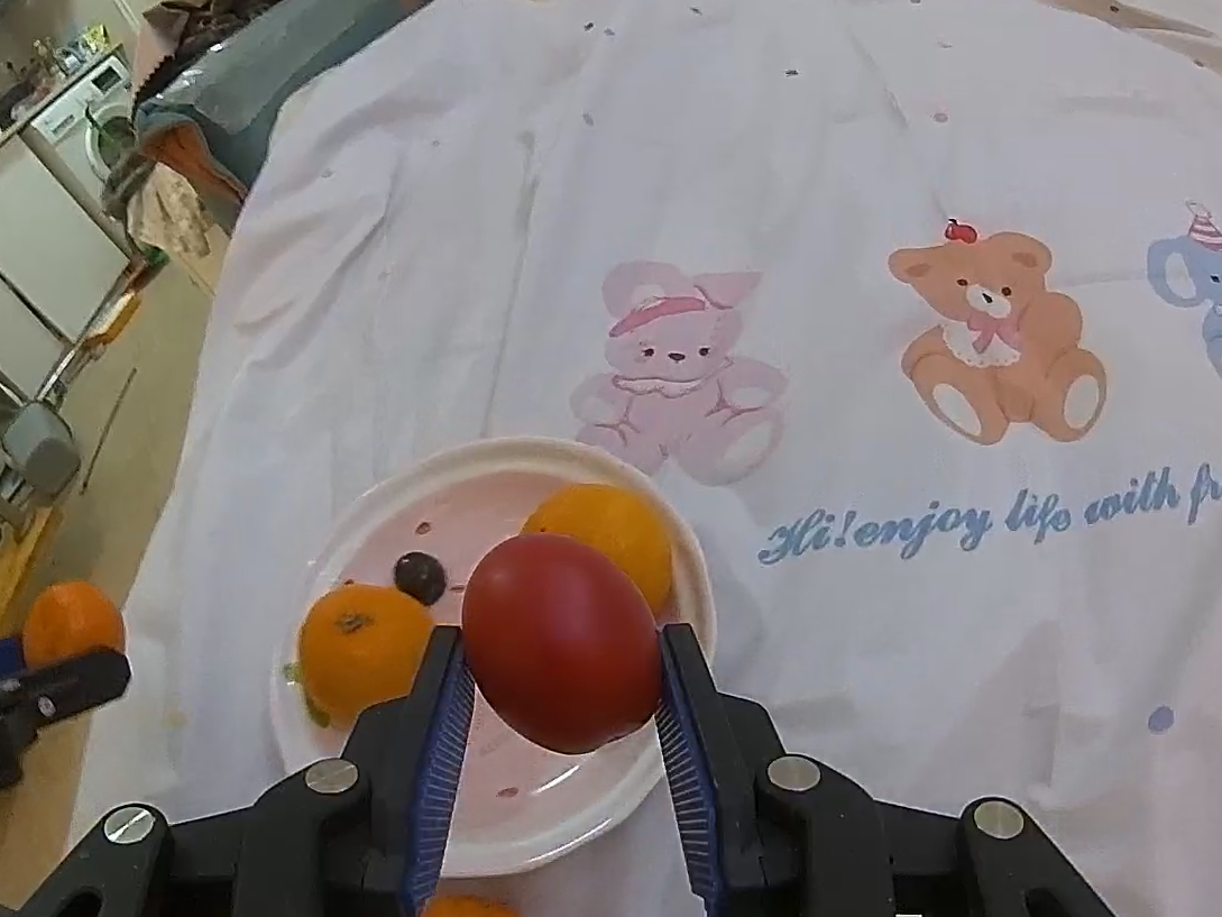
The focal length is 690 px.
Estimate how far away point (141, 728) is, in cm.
29.7
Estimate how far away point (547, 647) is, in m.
0.10
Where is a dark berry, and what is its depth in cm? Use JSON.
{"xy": [419, 572], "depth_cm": 31.4}
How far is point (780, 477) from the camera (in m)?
0.29
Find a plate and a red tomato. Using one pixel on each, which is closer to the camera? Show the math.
Plate: at (531, 805), depth ≈ 24.6 cm
Red tomato: at (562, 638), depth ≈ 10.5 cm
Compare the depths: 10.5 < 24.6
Closer to the camera: red tomato
